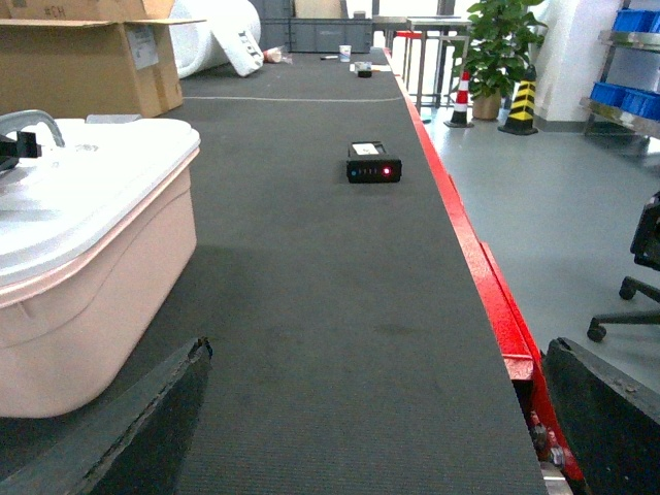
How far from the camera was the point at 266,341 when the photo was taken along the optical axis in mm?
410

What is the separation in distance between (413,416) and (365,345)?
0.09m

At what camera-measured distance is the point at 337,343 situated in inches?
16.05

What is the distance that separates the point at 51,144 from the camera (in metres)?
0.41

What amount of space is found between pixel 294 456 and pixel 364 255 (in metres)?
0.30

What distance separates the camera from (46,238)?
0.25 metres

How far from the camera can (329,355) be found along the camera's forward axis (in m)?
0.39

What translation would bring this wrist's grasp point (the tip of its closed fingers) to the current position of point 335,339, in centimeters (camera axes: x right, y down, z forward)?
(-1.0, 6.1, 31.1)

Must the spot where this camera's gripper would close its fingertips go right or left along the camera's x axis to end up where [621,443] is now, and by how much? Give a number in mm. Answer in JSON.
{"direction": "right", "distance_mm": 43}

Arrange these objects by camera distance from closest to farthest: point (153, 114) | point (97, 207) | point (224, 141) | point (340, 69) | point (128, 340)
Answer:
point (97, 207) < point (128, 340) < point (224, 141) < point (153, 114) < point (340, 69)

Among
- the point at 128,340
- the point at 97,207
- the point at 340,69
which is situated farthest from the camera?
the point at 340,69

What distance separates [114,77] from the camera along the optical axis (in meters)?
1.10

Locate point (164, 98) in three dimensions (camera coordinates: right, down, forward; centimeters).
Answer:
(-53.0, -48.6, 126.4)

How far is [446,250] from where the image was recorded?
56.3 centimetres

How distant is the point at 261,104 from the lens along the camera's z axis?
1.38m

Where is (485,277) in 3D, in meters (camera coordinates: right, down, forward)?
(0.183, 0.027, 0.509)

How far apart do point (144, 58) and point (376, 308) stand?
108.8cm

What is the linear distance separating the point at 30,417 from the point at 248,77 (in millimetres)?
1856

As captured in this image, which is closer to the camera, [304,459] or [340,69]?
[304,459]

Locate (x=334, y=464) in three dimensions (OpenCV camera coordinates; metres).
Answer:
(-0.002, 0.154, 0.302)

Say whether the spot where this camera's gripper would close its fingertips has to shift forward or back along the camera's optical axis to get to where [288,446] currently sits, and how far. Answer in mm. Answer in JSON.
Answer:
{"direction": "forward", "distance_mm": 214}

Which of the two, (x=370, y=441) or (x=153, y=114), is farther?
(x=153, y=114)

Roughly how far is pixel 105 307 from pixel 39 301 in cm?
6.8

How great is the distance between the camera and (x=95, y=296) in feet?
1.01

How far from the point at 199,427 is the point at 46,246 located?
17.5cm

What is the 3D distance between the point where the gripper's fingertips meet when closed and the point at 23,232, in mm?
262

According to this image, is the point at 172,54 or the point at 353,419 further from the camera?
the point at 172,54
